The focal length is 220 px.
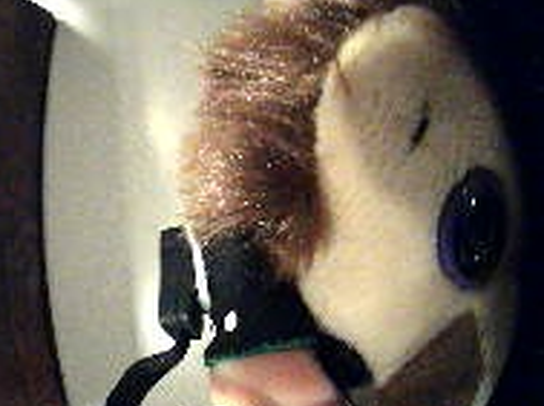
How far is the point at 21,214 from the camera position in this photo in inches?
2.73

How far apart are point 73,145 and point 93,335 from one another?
0.354ft

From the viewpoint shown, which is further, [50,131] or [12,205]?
[50,131]

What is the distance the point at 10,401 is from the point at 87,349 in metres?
0.064

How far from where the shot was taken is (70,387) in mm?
68

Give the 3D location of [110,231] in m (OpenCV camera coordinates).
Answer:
(-0.068, 0.012, 0.079)

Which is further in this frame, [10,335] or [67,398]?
[67,398]

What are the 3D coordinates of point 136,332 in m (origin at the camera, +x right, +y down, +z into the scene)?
(-0.051, 0.057, 0.073)

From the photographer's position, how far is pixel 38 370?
56 millimetres

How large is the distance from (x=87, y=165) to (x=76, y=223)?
3.2cm

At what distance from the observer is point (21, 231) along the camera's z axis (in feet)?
0.222

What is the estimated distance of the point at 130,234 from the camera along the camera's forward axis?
7.8cm

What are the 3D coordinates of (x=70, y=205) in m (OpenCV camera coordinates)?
(-0.100, -0.001, 0.082)

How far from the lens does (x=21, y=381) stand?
1.66 inches

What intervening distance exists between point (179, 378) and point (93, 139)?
12.3cm

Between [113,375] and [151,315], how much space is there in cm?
4.6

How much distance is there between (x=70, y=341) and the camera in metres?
0.072

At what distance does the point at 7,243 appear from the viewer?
5.7cm

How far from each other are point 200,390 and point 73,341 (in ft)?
0.256

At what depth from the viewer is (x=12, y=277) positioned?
56 millimetres
